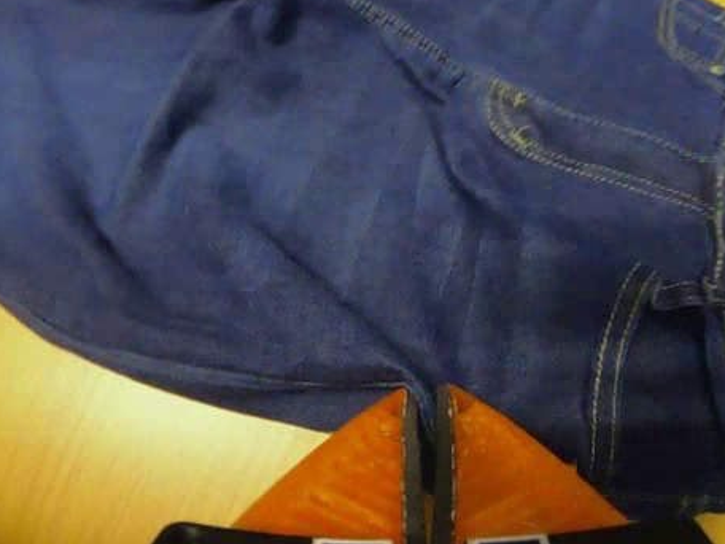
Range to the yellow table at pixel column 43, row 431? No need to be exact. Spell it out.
sixteen centimetres
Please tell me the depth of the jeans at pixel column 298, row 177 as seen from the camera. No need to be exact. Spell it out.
nineteen centimetres
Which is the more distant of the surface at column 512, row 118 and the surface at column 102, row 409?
the surface at column 512, row 118
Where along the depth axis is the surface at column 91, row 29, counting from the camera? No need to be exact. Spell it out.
twenty-three centimetres
